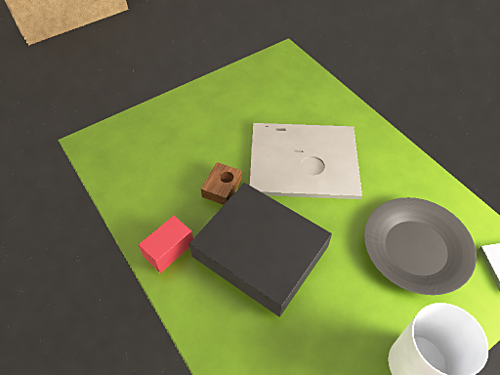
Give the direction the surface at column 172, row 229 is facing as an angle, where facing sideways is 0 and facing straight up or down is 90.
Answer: ~90°
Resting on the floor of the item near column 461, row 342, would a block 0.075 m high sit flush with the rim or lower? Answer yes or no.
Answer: yes
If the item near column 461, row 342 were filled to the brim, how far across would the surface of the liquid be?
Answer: ~0.087 m
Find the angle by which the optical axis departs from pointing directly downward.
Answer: ~35°
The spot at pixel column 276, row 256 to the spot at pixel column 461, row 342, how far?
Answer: ~0.279 m
